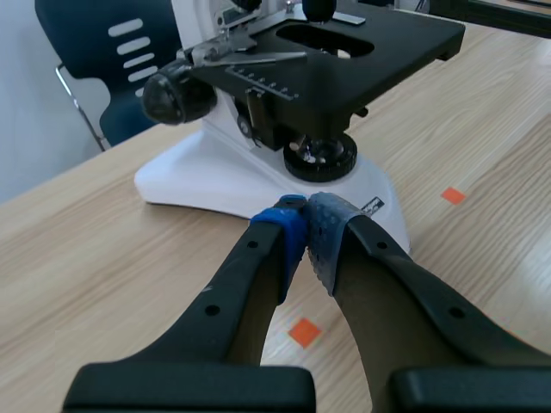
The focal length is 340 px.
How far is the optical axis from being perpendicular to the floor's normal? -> 47°.
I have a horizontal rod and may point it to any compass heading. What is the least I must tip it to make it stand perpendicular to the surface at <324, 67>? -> 90°.
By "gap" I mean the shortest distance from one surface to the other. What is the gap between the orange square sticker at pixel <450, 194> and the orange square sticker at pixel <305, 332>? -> 20 centimeters.
